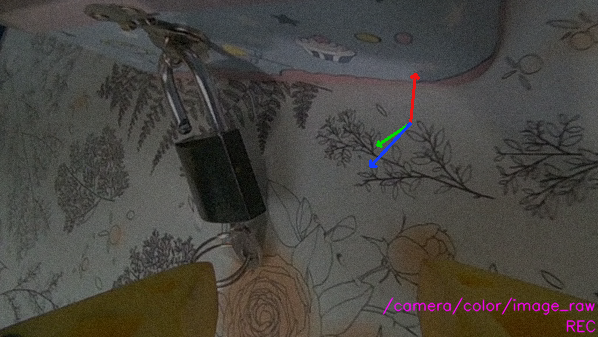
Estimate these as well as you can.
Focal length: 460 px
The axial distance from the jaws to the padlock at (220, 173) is 4.8 centimeters.
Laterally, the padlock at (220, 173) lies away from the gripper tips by 2.9 centimeters left.
